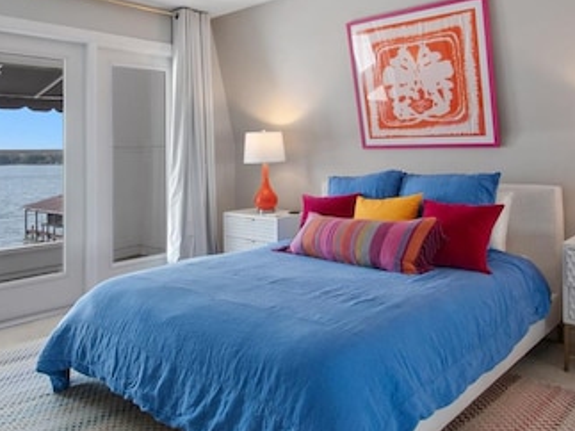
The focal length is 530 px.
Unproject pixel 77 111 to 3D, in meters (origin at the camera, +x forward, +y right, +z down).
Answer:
(3.93, -1.61, -0.80)

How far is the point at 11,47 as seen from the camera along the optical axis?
3540mm

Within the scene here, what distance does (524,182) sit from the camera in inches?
134

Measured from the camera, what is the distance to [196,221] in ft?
15.0

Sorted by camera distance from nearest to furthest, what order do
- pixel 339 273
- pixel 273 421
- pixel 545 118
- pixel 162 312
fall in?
pixel 273 421 < pixel 162 312 < pixel 339 273 < pixel 545 118

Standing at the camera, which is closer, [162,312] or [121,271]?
[162,312]

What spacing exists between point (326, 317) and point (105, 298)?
1.04 m

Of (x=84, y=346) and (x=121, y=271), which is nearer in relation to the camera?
(x=84, y=346)

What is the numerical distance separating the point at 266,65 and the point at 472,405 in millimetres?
3152

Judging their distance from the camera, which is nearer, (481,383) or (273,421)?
(273,421)

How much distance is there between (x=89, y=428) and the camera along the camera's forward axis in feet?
7.52

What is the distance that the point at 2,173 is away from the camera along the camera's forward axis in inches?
141

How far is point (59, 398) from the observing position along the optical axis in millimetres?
2558

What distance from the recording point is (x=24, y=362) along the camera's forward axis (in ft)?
9.85

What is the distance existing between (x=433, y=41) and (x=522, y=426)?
7.70 feet

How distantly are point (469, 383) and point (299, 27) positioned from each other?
311 cm

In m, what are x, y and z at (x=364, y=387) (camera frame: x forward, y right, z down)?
(1.64, 0.22, 0.51)

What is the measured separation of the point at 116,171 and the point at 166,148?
21.3 inches

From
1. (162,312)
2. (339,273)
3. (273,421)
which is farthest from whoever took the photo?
(339,273)

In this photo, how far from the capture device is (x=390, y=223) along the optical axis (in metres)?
2.79

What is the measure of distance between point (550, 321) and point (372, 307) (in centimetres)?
162

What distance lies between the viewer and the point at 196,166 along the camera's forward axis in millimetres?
4555

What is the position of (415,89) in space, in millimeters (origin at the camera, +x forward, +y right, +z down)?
(3703, 870, -872)
